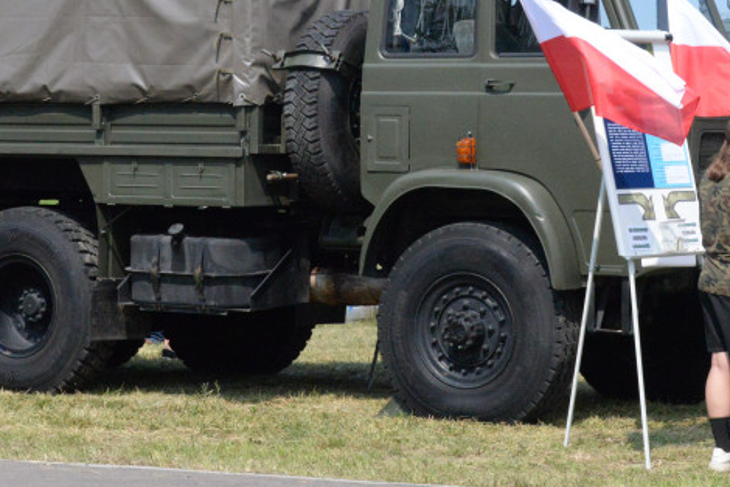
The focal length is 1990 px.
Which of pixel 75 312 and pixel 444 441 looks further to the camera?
pixel 75 312

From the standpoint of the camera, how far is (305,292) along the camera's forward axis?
1326 cm

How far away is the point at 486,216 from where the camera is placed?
39.6ft

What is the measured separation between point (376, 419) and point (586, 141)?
2180 millimetres

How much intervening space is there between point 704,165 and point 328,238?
2761 millimetres

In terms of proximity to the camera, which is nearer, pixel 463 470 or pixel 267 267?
pixel 463 470

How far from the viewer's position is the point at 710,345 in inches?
400

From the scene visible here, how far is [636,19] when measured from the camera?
11.4 m

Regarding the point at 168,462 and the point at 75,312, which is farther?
the point at 75,312

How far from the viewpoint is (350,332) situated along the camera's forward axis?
65.9ft

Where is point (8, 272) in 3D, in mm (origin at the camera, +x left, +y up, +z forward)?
(2473, -198, 13857)

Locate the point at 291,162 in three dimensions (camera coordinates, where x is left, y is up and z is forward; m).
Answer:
(0.47, 0.52, 12.61)

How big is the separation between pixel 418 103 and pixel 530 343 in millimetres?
1637

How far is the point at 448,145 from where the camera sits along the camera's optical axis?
39.2ft

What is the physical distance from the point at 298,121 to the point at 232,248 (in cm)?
104

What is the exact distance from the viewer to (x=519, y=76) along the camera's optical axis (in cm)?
1169

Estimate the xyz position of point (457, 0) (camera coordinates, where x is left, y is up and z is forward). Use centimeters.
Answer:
(-56, 147, 1200)

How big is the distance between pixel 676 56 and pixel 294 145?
2621mm

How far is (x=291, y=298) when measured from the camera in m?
13.2

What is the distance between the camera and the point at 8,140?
44.2 feet

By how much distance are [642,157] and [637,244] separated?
0.52m
